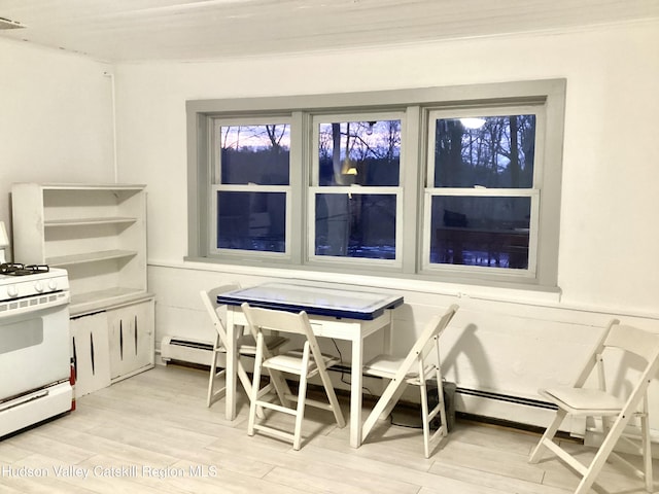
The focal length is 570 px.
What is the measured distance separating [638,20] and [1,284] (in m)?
3.79

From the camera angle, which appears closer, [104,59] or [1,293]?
[1,293]

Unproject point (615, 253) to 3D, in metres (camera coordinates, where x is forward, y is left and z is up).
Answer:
(3.32, -1.65, -0.04)

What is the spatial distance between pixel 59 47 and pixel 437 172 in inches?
113

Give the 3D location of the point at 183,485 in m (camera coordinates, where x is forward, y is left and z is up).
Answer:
(2.87, 0.73, -1.19)

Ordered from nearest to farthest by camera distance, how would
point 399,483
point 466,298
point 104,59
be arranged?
point 399,483, point 466,298, point 104,59

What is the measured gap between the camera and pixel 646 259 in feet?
10.7

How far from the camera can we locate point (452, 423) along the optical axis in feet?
11.7

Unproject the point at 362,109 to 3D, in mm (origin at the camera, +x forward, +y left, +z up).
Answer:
(4066, -237, 972)

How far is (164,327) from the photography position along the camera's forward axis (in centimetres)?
476

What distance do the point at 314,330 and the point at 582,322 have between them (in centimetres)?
158

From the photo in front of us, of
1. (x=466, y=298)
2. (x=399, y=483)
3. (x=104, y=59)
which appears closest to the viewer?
(x=399, y=483)

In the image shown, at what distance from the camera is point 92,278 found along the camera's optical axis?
454 centimetres

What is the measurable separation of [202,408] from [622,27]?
3.45m

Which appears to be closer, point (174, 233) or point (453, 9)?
point (453, 9)

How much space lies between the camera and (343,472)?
9.90 feet

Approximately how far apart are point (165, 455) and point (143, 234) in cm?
197

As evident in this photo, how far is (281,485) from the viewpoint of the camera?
9.46ft

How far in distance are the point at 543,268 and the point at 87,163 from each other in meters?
3.47

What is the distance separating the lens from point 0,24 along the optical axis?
3529 mm

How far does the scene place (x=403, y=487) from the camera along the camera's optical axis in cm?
289

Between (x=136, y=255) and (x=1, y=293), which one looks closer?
(x=1, y=293)

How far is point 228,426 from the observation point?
3.57 meters
